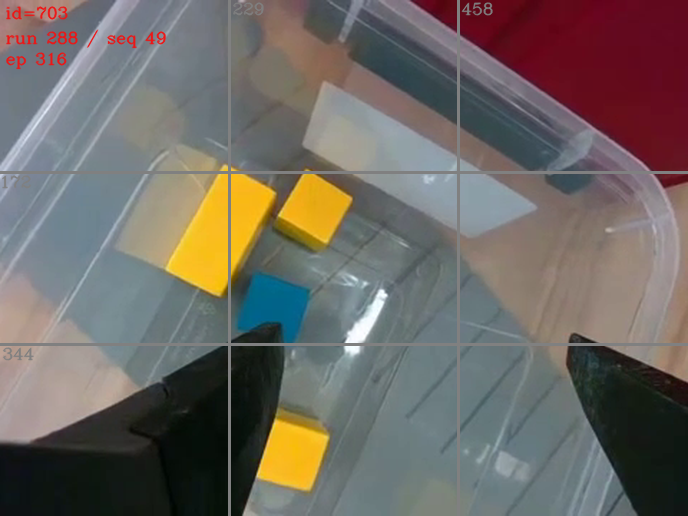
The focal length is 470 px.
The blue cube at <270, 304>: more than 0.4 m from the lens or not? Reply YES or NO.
NO

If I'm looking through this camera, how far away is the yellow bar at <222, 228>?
0.238 m

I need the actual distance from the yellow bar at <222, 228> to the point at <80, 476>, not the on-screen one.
0.196 m

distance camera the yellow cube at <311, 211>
0.251 m

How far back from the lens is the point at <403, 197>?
0.255 m

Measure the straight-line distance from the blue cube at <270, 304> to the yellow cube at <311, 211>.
0.056 m

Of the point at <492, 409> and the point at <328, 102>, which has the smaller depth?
The point at <328, 102>

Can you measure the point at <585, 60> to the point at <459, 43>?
0.121 m

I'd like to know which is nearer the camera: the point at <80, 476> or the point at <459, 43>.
The point at <80, 476>

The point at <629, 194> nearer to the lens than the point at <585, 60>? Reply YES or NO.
YES

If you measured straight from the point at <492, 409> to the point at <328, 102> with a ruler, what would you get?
0.218 m

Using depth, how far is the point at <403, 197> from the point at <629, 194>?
0.118 m

